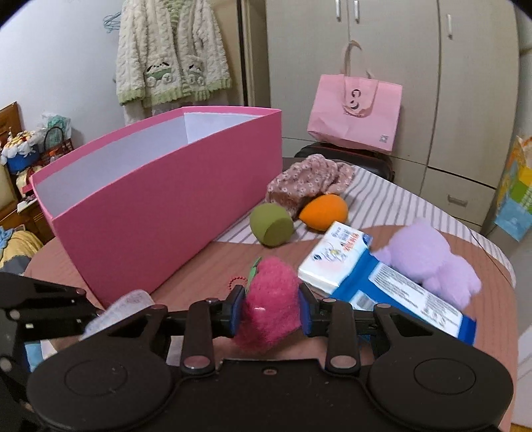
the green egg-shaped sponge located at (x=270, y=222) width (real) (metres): 0.041
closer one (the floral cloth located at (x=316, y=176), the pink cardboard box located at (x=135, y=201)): pink cardboard box
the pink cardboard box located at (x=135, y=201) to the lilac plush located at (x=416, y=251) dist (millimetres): 236
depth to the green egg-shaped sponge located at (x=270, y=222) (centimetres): 23.2
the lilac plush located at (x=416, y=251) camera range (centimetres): 19.6
